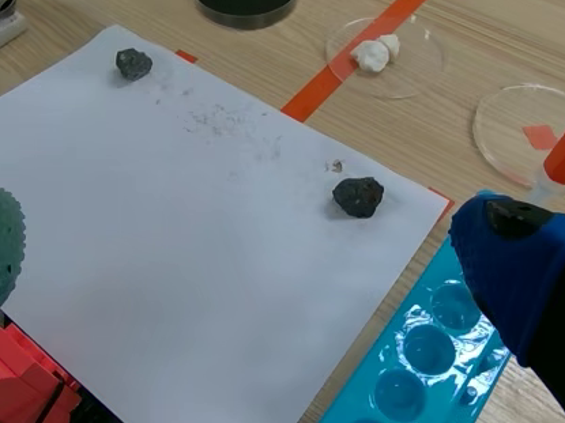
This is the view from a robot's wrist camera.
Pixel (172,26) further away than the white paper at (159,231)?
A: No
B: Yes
B
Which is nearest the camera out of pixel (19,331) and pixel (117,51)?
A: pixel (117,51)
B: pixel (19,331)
B
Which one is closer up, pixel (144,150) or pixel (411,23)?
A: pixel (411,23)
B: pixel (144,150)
B
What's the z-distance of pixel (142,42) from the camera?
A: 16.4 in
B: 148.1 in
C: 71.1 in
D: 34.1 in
A
